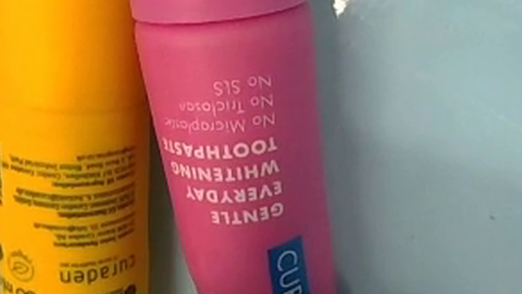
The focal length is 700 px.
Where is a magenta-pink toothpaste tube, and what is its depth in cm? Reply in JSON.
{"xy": [223, 61], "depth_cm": 10.6}
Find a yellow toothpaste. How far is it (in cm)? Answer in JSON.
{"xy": [68, 204], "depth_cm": 12.8}
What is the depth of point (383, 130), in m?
0.14
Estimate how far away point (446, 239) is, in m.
0.14
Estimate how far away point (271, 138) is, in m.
0.11
